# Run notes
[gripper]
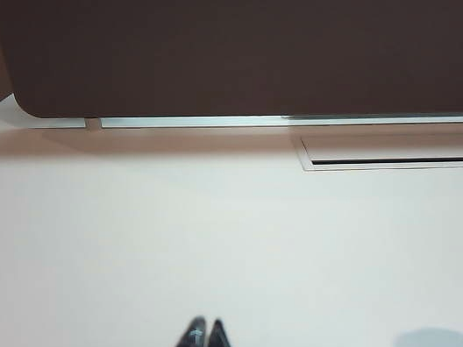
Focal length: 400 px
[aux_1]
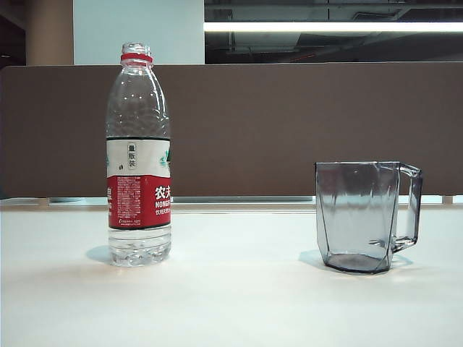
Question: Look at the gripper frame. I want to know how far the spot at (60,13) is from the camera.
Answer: Roughly 0.520 m.

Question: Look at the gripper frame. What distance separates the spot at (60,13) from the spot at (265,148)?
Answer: Roughly 0.317 m.

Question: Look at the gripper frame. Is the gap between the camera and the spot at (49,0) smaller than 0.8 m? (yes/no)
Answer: Yes.

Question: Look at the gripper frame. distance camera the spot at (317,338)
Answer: Roughly 0.278 m.

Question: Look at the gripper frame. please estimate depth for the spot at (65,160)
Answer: Roughly 0.534 m.

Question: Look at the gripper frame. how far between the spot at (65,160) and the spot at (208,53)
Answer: Roughly 0.239 m.

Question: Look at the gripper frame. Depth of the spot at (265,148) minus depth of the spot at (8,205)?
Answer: Roughly 0.125 m.

